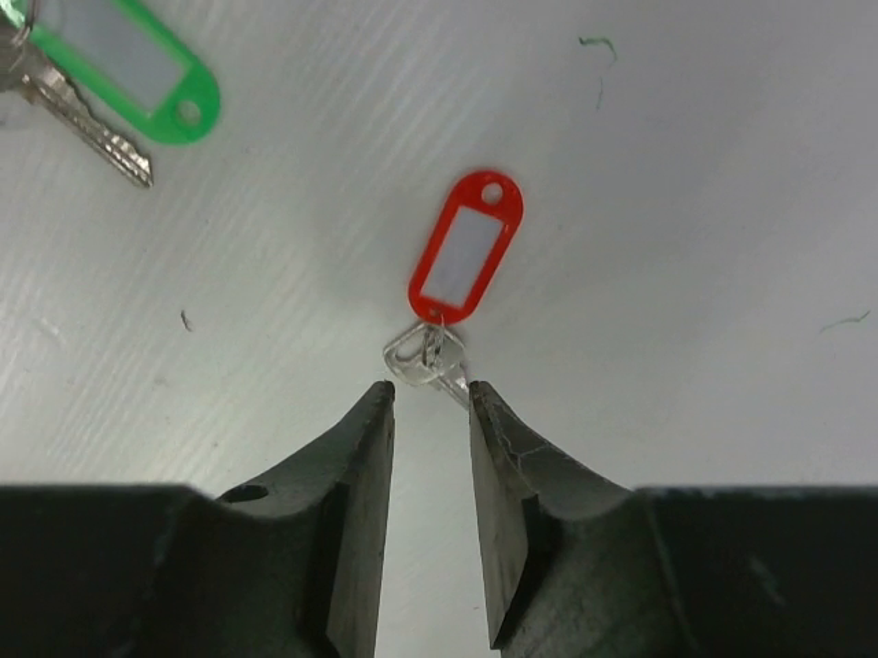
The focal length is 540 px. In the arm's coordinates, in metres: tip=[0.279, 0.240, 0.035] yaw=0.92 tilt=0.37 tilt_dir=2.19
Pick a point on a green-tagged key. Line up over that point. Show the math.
Green-tagged key: pixel (131, 62)
Where the gripper would land: (423, 340)
Gap right in the picture ≈ -0.066 m
Gap up in the picture ≈ 0.082 m
Picture right, in the arm's axes = (cos(yaw), sin(yaw)) = (cos(0.92), sin(0.92)) = (0.606, 0.796)
Picture up, in the arm's axes = (-sin(yaw), cos(yaw)) = (-0.796, 0.606)
Move = gap right × picture right + gap up × picture up = -0.066 × (0.606, 0.796) + 0.082 × (-0.796, 0.606) = (-0.105, -0.003) m
New position = tip + move = (0.279, 0.240) + (-0.105, -0.003) = (0.174, 0.237) m
Distance to move = √((-0.105)² + (-0.003)²) = 0.105 m
Lined up to begin with (within 0.02 m)? 0.105 ≥ 0.02, so no
